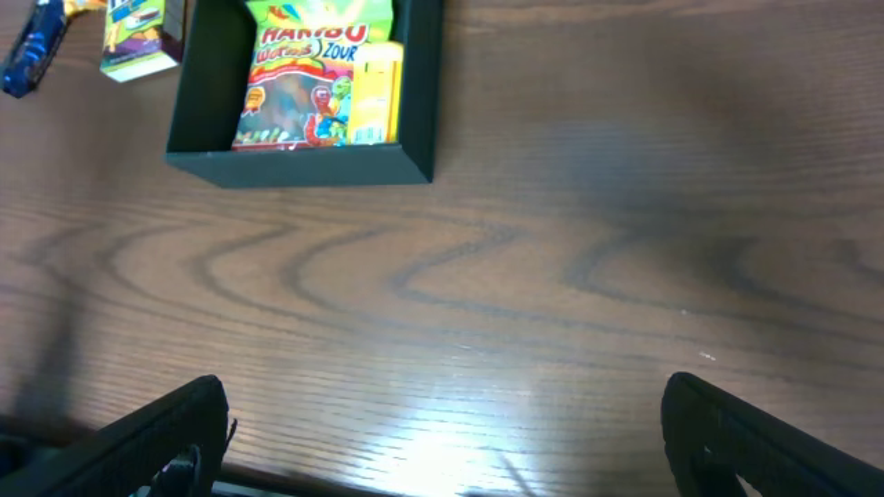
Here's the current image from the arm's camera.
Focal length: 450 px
### does the gripper's pointing line pass within 20 mm of the box @ (391, 163)
no

### If I wanted my jaws lined up with the packet @ (314, 32), how far would I slide sideways, in millimetres?
left: 115

### distance from camera to the packet @ (314, 32), in millimetres? Leave out the unit.
403

### Along the line the hand is pointing, how far ahead of the fingertips does the box @ (391, 163) lie, in millimetres? Leave out the unit.
254

